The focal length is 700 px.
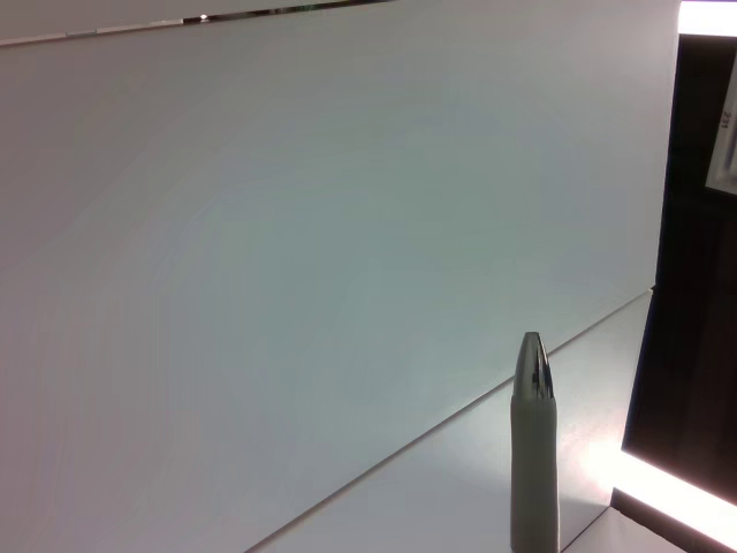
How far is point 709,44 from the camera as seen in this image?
3.32m

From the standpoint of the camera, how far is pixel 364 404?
619 millimetres

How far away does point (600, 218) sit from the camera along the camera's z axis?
0.85 metres

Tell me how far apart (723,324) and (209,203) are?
3556 mm

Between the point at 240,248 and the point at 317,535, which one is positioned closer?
the point at 240,248

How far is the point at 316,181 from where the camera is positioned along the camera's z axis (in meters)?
0.52

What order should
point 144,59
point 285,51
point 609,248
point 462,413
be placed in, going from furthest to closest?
point 609,248 > point 462,413 > point 285,51 > point 144,59

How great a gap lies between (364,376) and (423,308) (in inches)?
3.44

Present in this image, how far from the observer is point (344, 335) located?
58.1 centimetres

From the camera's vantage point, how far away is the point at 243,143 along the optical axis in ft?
1.53

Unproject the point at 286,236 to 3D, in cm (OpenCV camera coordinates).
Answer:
(-5.4, -3.1, 51.0)

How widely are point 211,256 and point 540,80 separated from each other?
15.33 inches

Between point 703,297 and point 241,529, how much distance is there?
3.49 metres

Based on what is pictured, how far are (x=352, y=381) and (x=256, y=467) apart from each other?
109 millimetres

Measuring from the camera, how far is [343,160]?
1.742 feet

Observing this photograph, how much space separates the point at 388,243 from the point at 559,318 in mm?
335

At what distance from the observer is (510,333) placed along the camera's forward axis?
0.77 meters

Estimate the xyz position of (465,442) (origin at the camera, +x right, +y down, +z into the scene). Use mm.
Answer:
(113, 176, 755)

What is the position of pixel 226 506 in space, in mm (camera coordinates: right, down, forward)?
(-102, 173, 538)

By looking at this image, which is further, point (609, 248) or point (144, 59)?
point (609, 248)

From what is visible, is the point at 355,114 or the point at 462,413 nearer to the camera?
the point at 355,114

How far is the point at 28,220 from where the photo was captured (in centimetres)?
38.5

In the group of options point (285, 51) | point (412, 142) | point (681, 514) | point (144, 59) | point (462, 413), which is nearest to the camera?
point (144, 59)
